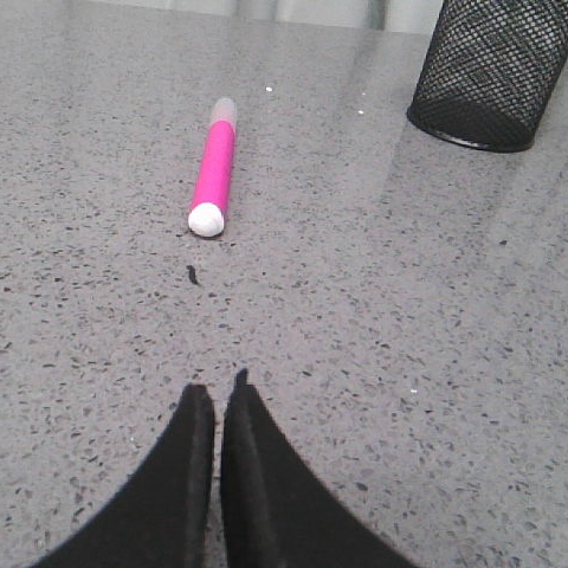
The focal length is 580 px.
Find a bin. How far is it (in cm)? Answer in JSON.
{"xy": [499, 69], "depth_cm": 33.4}
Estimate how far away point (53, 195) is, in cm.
25.8
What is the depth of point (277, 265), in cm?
23.4
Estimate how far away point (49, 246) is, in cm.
22.7
